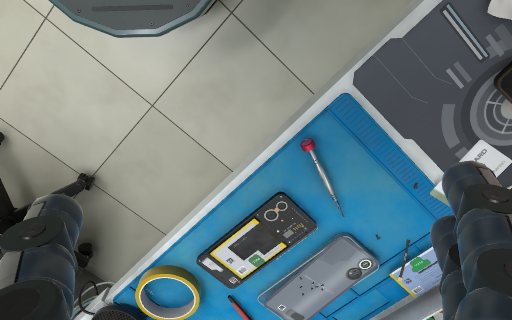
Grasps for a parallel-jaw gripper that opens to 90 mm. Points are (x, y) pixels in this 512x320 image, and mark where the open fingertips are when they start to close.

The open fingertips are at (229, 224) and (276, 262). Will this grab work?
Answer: Yes

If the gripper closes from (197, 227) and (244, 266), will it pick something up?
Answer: No

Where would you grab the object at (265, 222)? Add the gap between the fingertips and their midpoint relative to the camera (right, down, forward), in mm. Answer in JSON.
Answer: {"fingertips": [[230, 223], [276, 262]], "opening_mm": 90, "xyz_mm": [-2, 112, 495]}

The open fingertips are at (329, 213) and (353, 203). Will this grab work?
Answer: No

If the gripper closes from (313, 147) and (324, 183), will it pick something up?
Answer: No

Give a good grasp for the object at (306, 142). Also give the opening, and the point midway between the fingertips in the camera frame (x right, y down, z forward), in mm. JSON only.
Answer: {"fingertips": [[312, 183], [336, 172]], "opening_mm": 32, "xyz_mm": [84, 22, 448]}

